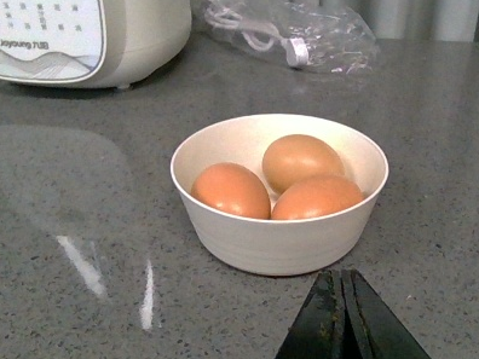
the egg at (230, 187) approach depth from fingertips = 14.1 centimetres
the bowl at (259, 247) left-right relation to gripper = left
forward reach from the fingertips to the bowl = 11.0 centimetres
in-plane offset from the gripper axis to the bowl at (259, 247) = 2.3 centimetres to the left, 7.8 centimetres down
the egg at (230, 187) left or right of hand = left
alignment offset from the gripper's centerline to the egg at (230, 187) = 3.9 centimetres to the left, 6.3 centimetres down
